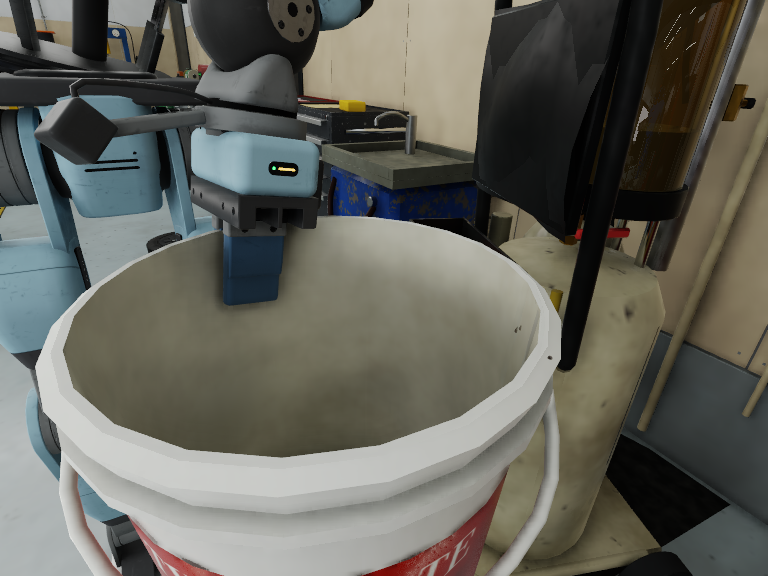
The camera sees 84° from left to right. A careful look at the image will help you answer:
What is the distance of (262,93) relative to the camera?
247mm

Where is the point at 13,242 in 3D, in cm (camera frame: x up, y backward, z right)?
(7.4, -70.2, -60.6)

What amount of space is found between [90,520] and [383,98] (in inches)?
91.81

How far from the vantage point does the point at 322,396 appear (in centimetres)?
38.5

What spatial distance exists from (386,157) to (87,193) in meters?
1.41

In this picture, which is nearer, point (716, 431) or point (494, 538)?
point (494, 538)

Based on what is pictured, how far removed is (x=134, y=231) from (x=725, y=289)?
3568 millimetres

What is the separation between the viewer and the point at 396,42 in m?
2.29

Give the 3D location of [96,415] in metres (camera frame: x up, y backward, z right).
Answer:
(-0.042, -0.140, -0.094)

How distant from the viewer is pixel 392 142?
82.18 inches

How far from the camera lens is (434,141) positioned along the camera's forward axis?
219.3cm

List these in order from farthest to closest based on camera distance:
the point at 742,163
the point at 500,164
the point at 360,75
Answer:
1. the point at 360,75
2. the point at 742,163
3. the point at 500,164

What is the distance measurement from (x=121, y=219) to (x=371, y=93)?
2356mm

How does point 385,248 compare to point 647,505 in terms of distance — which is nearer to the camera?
point 385,248

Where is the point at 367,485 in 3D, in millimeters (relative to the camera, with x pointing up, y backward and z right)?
(-57, -123, -5)

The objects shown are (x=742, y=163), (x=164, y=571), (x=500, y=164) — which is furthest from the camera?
(x=742, y=163)

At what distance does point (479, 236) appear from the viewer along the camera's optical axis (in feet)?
2.89

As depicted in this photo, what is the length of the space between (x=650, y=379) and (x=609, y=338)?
36.84 inches

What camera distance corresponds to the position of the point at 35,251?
2.194 feet

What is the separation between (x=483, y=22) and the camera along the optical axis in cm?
177.3

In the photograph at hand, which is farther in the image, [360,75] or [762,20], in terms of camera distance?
[360,75]

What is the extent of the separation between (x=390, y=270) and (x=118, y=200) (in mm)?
593

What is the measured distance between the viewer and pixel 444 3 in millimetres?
1936
